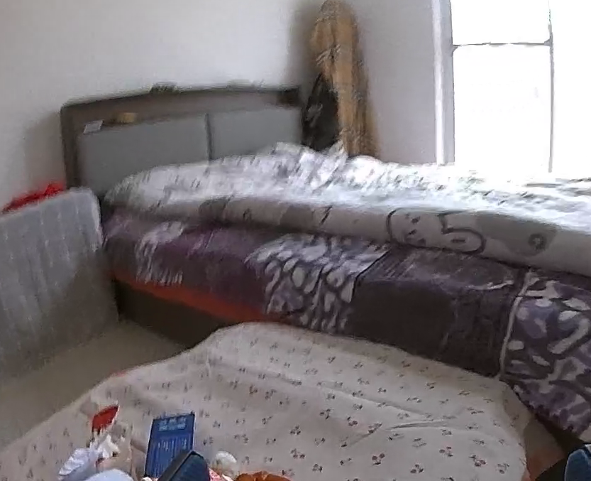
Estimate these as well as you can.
**Camera distance of the point at column 103, row 101? Tell me briefly.**
Roughly 174.2 cm.

**Camera distance of the point at column 152, row 131? Tell me briefly.**
Roughly 188.7 cm.

**Camera distance of the point at column 392, row 215? Tell me briefly.**
Roughly 87.2 cm.

**Camera distance of the point at column 428, row 369? Tell me briefly.**
Roughly 60.8 cm.

**Camera distance of the point at column 225, row 67? Tell me briefly.**
Roughly 230.0 cm.

**Camera distance of the point at column 372, row 455? Tell me briefly.**
Roughly 43.3 cm.

**Where along the depth axis is the point at column 582, row 475, counting from the camera? Tell me briefly.**
Looks like 7.8 cm.

**Let me check the distance from the point at column 152, row 131 to the point at column 372, row 455. Tell me briefly.**
roughly 179.0 cm

